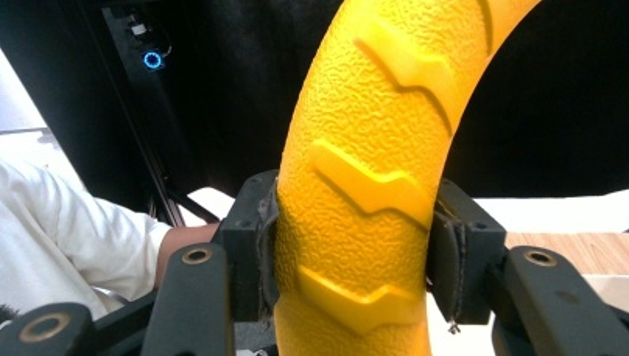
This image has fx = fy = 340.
1. Straight-line distance, pixel (402, 313) to pixel (402, 137), in cm?
approximately 4.1 centimetres
2. Check if pixel (167, 62) is closer to camera than pixel (433, 269).
no
3. Estimate the camera's range to pixel (402, 137). Give it in cm.
approximately 7.2 centimetres
4. Pixel (167, 62) is how far from pixel (235, 224), in cm?
approximately 138.6 centimetres
5. Estimate the camera's range to pixel (235, 224). Give it in cm.
approximately 7.4 centimetres
